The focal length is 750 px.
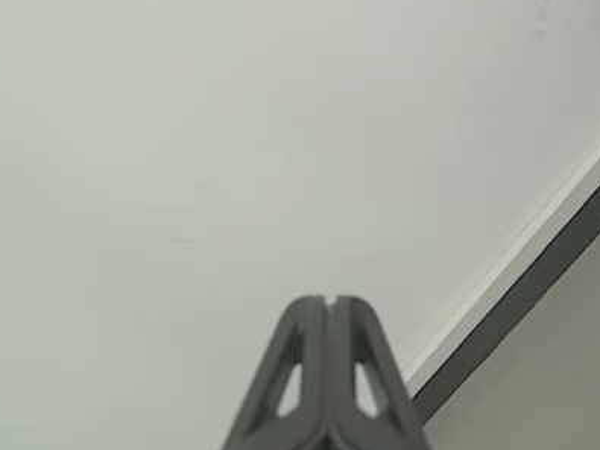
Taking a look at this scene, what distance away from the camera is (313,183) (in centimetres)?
72.4

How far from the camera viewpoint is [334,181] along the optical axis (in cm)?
72.4

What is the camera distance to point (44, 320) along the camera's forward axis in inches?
30.93

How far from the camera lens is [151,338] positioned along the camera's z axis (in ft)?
2.646

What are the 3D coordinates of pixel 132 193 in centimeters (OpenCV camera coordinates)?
(-15.9, -2.9, 71.8)

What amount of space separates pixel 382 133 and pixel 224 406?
1.241 feet

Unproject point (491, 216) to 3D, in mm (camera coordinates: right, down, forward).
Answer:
(196, -9, 754)

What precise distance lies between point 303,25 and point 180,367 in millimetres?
400

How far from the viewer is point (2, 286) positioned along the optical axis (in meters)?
0.763

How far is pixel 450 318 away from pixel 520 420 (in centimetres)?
13.4

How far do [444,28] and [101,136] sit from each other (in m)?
0.322

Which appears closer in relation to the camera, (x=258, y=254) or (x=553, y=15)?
(x=553, y=15)

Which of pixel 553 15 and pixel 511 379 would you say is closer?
pixel 553 15

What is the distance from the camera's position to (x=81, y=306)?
0.780 metres

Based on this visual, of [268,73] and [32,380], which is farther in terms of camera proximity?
[32,380]

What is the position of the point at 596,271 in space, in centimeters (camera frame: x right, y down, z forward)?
(30.9, 4.8, 75.6)

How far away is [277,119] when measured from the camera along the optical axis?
0.690 meters

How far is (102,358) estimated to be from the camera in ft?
2.674

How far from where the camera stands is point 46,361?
81.3 cm

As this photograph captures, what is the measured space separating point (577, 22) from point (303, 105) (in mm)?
257

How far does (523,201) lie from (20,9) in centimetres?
49.6
